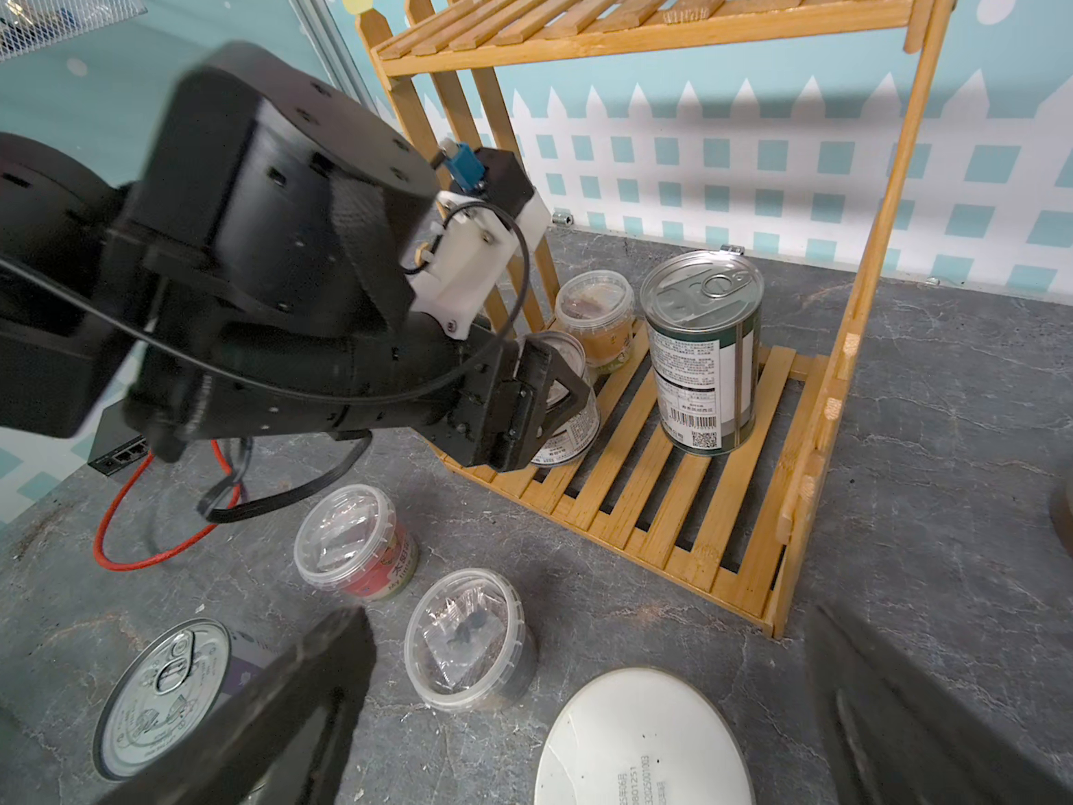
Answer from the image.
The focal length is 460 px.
Q1. How far is the tall silver tin near <701, 352> from where the picture was taken?
A) 567 mm
B) 287 mm
A1. B)

Q2. Not the length, the width: how wide is the tall silver tin near <701, 352>?
A) 69 mm
B) 24 mm
C) 48 mm
D) 34 mm
A2. A)

Q3. Next: overall length of the tall silver tin near <701, 352>.
A) 141 mm
B) 82 mm
A3. A)

